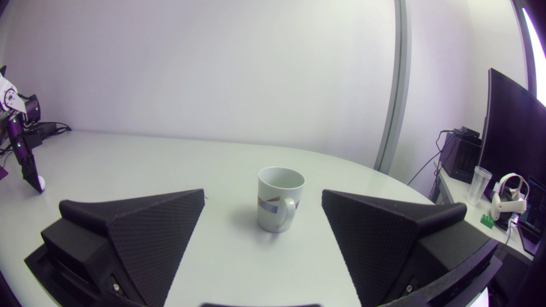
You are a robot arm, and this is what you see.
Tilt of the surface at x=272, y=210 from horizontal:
86 deg
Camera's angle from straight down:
70 deg
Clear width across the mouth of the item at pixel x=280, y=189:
7.5 cm
